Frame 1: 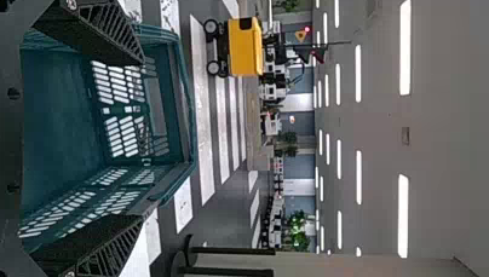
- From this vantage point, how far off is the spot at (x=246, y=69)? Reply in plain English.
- Along the camera's viewing axis, the spot at (x=246, y=69) is 3.54 m out.
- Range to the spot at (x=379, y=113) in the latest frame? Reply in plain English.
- Looking through the camera, the spot at (x=379, y=113) in the latest frame is about 4.70 m away.
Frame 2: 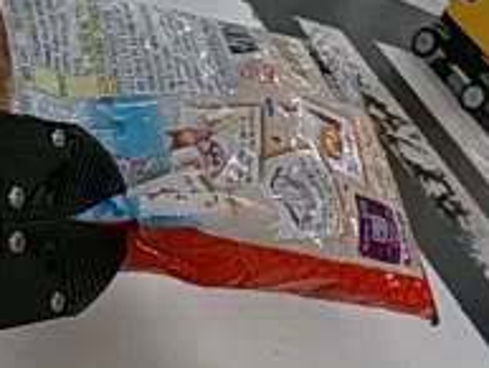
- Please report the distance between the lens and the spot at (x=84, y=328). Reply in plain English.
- Seen from the camera, the spot at (x=84, y=328) lies at a depth of 0.28 m.
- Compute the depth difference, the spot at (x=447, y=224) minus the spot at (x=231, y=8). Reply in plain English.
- The spot at (x=447, y=224) is farther from the camera than the spot at (x=231, y=8) by 1.60 m.
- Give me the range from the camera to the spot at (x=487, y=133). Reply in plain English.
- Along the camera's viewing axis, the spot at (x=487, y=133) is 3.45 m out.
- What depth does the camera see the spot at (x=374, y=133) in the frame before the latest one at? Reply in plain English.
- Relative to the camera, the spot at (x=374, y=133) in the frame before the latest one sits at a depth of 4.97 m.
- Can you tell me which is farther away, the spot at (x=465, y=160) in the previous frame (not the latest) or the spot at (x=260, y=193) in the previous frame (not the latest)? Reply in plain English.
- Given the spot at (x=465, y=160) in the previous frame (not the latest) and the spot at (x=260, y=193) in the previous frame (not the latest), the farther one from the lens is the spot at (x=260, y=193) in the previous frame (not the latest).
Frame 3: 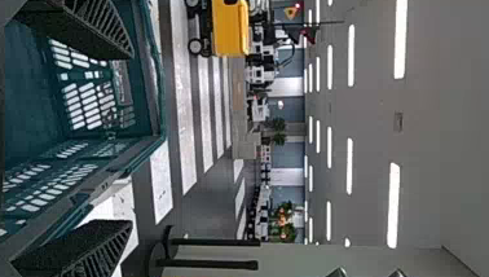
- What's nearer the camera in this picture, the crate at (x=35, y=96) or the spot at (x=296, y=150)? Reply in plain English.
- When the crate at (x=35, y=96) and the spot at (x=296, y=150) are compared by distance to the camera, the closer is the crate at (x=35, y=96).
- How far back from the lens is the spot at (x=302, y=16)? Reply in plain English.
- The z-distance from the camera to the spot at (x=302, y=16) is 12.73 m.
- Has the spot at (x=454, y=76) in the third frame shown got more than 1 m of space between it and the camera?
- yep
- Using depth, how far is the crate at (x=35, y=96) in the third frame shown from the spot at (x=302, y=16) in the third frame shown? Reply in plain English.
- The distance separating the crate at (x=35, y=96) in the third frame shown and the spot at (x=302, y=16) in the third frame shown is roughly 13.83 m.
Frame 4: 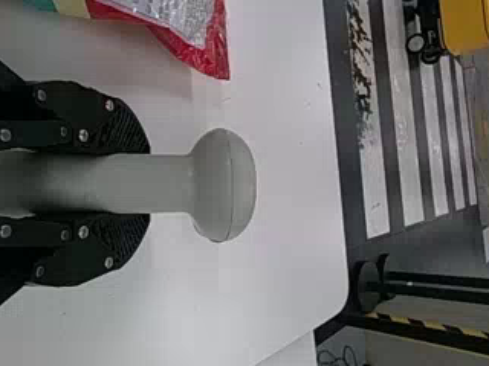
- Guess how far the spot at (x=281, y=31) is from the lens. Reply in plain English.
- The z-distance from the camera to the spot at (x=281, y=31) is 0.41 m.
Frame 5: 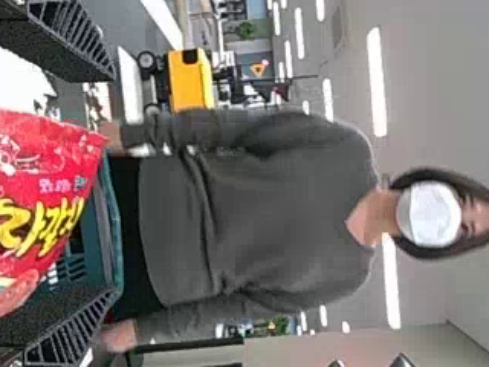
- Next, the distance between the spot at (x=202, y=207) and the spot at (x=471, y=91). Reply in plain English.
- Taking depth into account, the spot at (x=202, y=207) and the spot at (x=471, y=91) are 2.54 m apart.
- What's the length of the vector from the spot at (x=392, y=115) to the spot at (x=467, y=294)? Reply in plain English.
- The spot at (x=392, y=115) and the spot at (x=467, y=294) are 1.99 m apart.
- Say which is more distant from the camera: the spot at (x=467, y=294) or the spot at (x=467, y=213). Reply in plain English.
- In terms of distance to the camera, between the spot at (x=467, y=294) and the spot at (x=467, y=213) the larger belongs to the spot at (x=467, y=294).
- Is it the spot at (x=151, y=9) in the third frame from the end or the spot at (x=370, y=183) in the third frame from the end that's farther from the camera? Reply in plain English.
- Depth comparison of the spot at (x=151, y=9) in the third frame from the end and the spot at (x=370, y=183) in the third frame from the end: the farther is the spot at (x=370, y=183) in the third frame from the end.
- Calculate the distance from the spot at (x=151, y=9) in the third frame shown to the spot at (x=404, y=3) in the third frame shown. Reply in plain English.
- Measured point to point, the spot at (x=151, y=9) in the third frame shown and the spot at (x=404, y=3) in the third frame shown are 3.07 m apart.
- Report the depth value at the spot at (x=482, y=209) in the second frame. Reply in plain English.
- Seen from the camera, the spot at (x=482, y=209) in the second frame lies at a depth of 2.59 m.
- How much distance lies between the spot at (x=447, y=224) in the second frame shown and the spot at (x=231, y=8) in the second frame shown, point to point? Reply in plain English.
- distance from the spot at (x=447, y=224) in the second frame shown to the spot at (x=231, y=8) in the second frame shown is roughly 1.87 m
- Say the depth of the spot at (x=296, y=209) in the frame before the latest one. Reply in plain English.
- Judging by eye, the spot at (x=296, y=209) in the frame before the latest one is 0.40 m from the camera.
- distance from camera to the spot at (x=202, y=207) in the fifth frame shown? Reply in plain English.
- The spot at (x=202, y=207) in the fifth frame shown appears at a camera distance of 0.85 m.
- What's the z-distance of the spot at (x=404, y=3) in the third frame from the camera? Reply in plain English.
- In camera coordinates, the spot at (x=404, y=3) in the third frame has a depth of 3.53 m.
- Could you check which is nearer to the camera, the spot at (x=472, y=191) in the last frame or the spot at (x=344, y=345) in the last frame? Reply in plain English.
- Between the spot at (x=344, y=345) in the last frame and the spot at (x=472, y=191) in the last frame, the nearer to the camera turns out to be the spot at (x=472, y=191) in the last frame.
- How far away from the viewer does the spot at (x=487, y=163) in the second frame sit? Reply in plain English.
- In camera coordinates, the spot at (x=487, y=163) in the second frame has a depth of 3.06 m.
